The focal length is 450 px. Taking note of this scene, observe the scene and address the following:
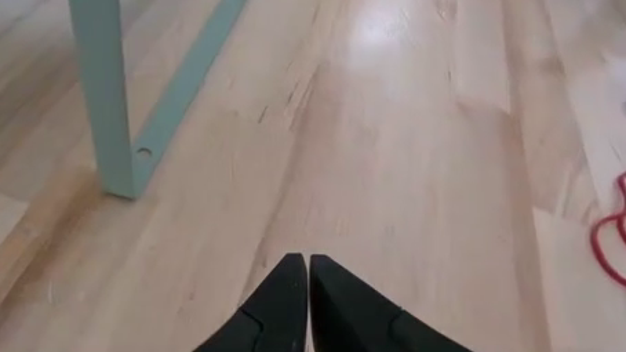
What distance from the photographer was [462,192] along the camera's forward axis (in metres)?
0.250

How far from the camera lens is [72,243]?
0.538 ft

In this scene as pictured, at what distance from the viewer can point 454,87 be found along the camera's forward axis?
0.313 meters

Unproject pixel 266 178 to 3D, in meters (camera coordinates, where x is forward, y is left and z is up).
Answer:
(0.214, 0.023, -0.002)

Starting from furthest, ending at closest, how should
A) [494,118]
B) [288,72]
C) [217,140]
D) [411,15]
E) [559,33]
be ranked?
[559,33] → [411,15] → [494,118] → [288,72] → [217,140]

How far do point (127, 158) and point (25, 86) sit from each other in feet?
0.289

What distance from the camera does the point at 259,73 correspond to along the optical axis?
262 mm

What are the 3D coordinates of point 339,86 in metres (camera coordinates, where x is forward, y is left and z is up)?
(0.277, -0.015, 0.054)

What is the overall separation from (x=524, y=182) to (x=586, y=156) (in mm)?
69

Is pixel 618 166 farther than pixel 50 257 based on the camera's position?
Yes

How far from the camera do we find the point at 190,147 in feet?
0.697

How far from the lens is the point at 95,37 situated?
0.409 ft

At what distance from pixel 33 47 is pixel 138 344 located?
167mm

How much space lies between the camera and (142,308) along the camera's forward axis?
0.517 feet

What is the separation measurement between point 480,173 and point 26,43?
25.6 cm

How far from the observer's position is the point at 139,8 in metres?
0.266

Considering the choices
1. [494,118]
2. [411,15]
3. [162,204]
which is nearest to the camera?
[162,204]

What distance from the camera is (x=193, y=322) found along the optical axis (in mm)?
160

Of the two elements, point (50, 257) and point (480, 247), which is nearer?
point (50, 257)

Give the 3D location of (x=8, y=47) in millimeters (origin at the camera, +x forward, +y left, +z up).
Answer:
(216, 156, 66)

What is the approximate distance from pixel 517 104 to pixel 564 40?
132 millimetres

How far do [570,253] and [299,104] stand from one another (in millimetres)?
164
